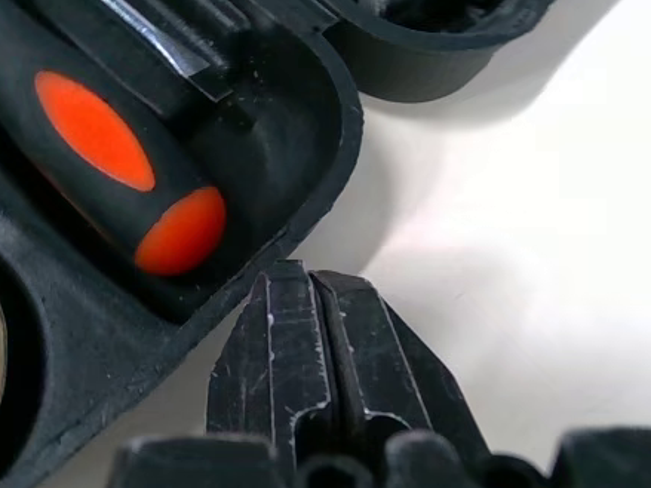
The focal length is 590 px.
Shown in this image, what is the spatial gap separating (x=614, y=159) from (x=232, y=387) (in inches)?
4.90

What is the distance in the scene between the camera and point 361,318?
0.261ft

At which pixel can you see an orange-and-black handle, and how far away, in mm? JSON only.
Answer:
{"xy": [97, 152], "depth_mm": 115}

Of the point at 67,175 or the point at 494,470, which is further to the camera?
the point at 67,175

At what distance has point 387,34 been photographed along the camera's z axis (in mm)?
136

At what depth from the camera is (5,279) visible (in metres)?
0.120

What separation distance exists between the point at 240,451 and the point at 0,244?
0.301 feet

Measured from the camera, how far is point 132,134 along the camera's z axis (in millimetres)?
118

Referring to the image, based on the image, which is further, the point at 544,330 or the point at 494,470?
the point at 544,330

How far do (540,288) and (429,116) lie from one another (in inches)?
1.97

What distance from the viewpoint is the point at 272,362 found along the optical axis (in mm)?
71

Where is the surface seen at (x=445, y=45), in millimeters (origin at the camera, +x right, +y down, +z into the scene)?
(27, -45, 140)

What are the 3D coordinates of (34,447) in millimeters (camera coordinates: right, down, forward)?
(-55, 38, 105)

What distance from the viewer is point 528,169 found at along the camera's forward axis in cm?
15.0

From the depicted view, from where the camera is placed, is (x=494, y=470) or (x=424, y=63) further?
(x=424, y=63)

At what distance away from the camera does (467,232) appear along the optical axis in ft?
0.464

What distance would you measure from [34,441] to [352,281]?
6.8cm

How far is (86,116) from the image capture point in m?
0.117
